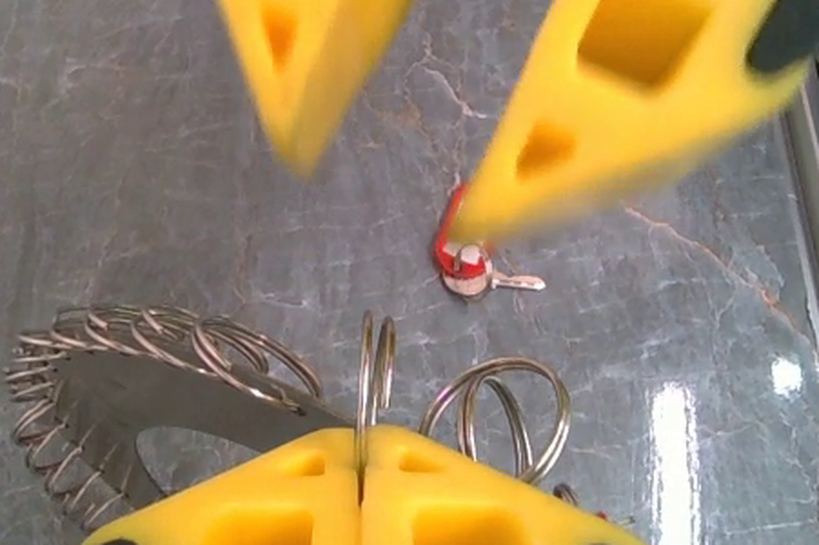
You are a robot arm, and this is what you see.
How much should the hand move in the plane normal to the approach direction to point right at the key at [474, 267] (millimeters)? 44 mm right; 73 mm down
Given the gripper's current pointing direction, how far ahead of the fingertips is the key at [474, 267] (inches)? around 6.7 in
